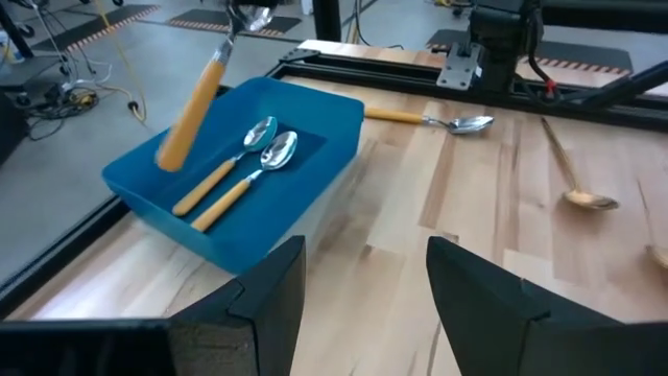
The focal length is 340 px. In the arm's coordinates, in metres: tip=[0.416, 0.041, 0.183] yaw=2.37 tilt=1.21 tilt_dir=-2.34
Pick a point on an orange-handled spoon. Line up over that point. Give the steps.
Orange-handled spoon: pixel (190, 113)
Going straight down, the gripper lands: below the image
Offset right in the image ≈ -0.128 m
Offset up in the image ≈ 0.174 m
Image right, in the arm's axes = (cos(yaw), sin(yaw)) = (cos(2.37), sin(2.37)) = (-0.717, 0.697)
Image up, in the arm's axes = (-sin(yaw), cos(yaw)) = (-0.697, -0.717)
Move = offset right × image right + offset up × image up = -0.128 × (-0.717, 0.697) + 0.174 × (-0.697, -0.717) = (-0.030, -0.214) m
New position = tip + move = (0.416, 0.041) + (-0.030, -0.214) = (0.386, -0.173) m
Distance to move = √((-0.030)² + (-0.214)²) = 0.216 m
Lined up already (within 0.02 m)? 0.216 ≥ 0.02, so no
